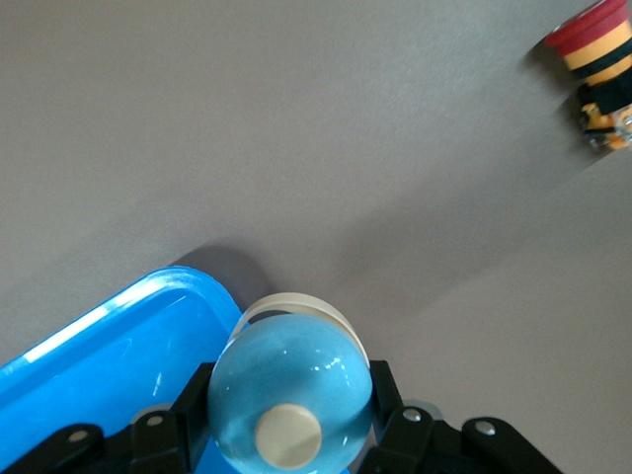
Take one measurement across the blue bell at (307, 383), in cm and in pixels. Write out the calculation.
Physical span ≈ 5.4 cm
Edge pixels: (209, 383), (371, 383)
Span in pixels = 371 - 209 = 162 px
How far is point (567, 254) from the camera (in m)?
0.242
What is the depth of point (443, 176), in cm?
23.7
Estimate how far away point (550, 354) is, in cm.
25.2
